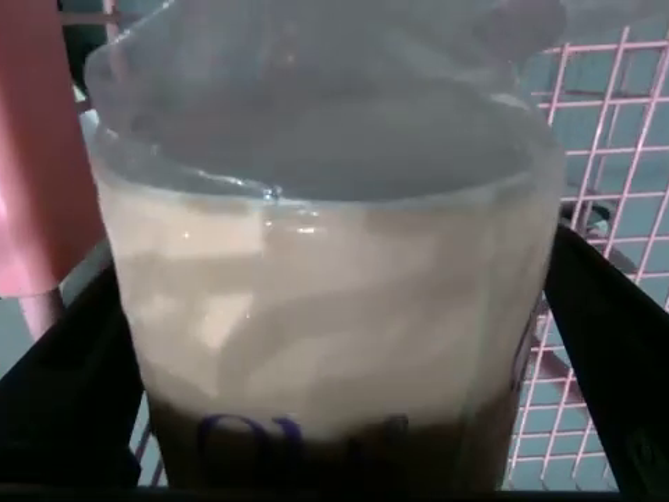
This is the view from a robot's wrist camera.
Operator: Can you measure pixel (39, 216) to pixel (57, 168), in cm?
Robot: ~1.3 cm
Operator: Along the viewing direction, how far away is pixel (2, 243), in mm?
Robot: ~94 mm
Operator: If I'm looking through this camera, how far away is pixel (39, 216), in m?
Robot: ~0.098 m
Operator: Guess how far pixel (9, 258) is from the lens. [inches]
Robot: ~3.8 in
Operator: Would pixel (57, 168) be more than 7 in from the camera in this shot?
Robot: nope
